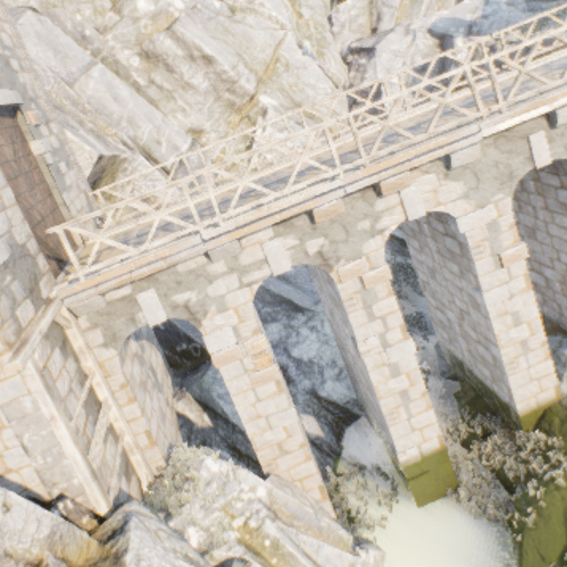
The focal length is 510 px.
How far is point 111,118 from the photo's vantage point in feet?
63.3

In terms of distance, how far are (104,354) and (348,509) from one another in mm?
7486

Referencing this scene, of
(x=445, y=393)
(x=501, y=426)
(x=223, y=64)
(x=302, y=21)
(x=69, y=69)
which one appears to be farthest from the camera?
(x=302, y=21)

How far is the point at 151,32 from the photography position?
77.1ft

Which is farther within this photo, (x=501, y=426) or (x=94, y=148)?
(x=94, y=148)

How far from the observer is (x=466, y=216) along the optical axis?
11.1 m

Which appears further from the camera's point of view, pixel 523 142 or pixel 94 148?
pixel 94 148

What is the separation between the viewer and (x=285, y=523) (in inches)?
443

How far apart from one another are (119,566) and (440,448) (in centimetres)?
798

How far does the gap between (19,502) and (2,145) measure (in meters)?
7.16

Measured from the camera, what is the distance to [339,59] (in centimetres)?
2814

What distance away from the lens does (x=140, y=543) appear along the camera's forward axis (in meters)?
8.02

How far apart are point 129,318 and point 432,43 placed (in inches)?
949

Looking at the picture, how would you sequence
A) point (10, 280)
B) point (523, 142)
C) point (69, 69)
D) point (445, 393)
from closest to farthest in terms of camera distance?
point (10, 280) < point (523, 142) < point (445, 393) < point (69, 69)

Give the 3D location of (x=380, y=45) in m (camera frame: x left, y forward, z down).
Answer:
(-5.38, 26.95, -13.33)

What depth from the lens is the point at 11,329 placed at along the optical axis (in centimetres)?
800

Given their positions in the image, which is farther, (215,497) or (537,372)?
(537,372)

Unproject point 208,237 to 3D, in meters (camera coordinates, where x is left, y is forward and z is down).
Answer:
(1.49, 9.92, -0.96)

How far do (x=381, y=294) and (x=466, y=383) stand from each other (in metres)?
5.89

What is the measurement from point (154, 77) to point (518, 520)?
21.7 m

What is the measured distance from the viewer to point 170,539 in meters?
8.63

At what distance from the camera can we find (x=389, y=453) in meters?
14.5

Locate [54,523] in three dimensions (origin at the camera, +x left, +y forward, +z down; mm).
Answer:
(3304, 7715, 3345)
